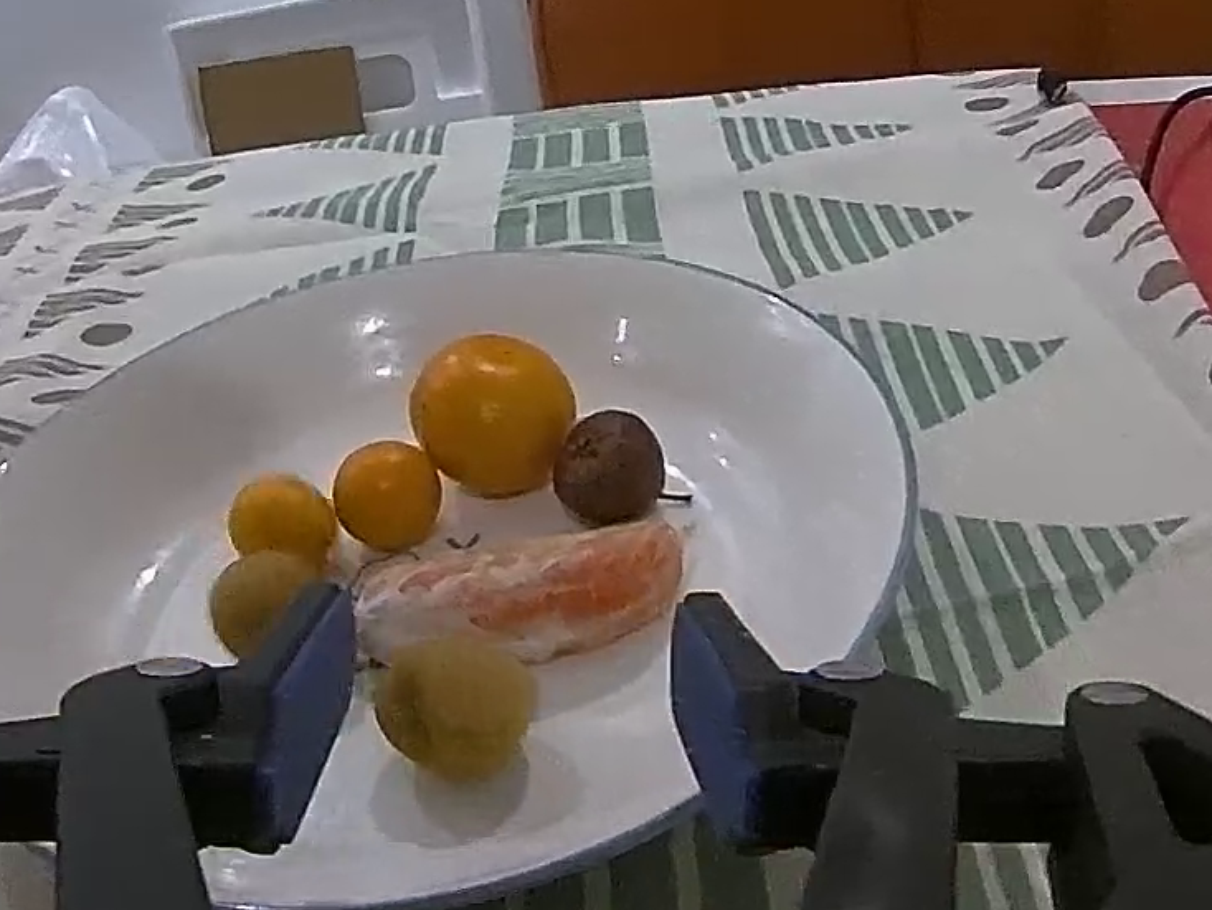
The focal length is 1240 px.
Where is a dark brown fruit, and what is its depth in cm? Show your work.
Location: (613, 463)
Edge pixels: (555, 467), (664, 467)
Apparent span = 664 − 555 = 109 px
Real span ≈ 2.4 cm
Depth = focal length × real span / apparent span = 1240 × 2.4 / 109 = 27.3 cm
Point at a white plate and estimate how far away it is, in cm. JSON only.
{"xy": [89, 573], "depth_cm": 27.2}
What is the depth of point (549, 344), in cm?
31.3
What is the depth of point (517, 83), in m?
1.765
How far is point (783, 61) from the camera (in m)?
0.725
